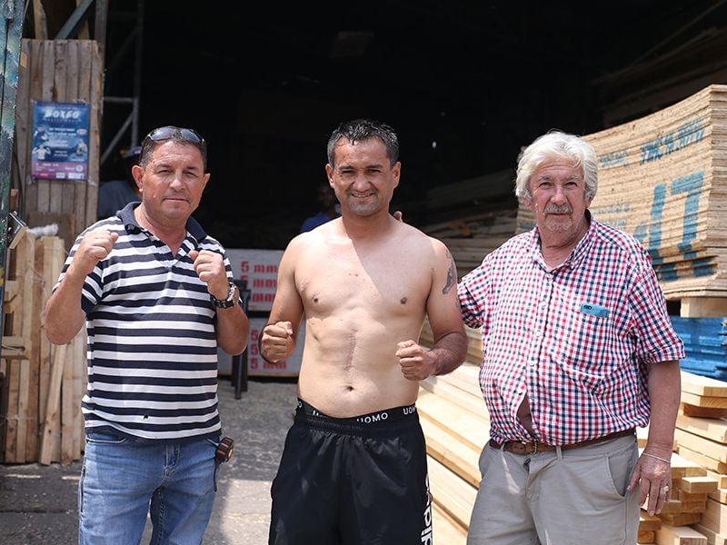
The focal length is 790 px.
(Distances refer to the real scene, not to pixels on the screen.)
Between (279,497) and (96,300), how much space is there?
37.8 inches

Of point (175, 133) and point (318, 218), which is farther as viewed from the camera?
point (318, 218)

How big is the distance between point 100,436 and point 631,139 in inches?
157

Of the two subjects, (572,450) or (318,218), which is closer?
(572,450)

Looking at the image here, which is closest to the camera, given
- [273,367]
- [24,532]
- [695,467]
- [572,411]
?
[572,411]

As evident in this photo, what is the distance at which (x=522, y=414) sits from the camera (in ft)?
9.29

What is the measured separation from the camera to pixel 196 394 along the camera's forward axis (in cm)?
286

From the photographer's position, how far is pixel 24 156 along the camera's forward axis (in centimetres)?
627

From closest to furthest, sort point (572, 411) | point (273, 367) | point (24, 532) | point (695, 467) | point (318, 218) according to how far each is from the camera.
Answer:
point (572, 411) < point (695, 467) < point (24, 532) < point (318, 218) < point (273, 367)

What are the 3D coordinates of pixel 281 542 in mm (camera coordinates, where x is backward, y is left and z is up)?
(-2832, 293, -965)

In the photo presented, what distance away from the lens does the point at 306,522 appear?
9.22 feet

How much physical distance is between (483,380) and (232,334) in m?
0.94

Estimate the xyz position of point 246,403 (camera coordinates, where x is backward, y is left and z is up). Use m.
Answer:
(-8.87, 1.30, -1.47)

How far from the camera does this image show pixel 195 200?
117 inches

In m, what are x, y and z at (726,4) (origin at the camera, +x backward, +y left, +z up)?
(-9.28, -4.28, 3.16)

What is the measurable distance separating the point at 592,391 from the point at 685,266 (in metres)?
2.25

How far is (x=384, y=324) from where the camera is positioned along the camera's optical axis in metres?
2.93

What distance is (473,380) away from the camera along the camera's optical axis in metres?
5.12

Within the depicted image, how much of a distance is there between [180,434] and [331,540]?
2.17 feet

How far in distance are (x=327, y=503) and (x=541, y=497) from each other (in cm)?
75

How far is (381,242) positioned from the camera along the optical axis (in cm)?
306

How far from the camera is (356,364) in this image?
290 cm
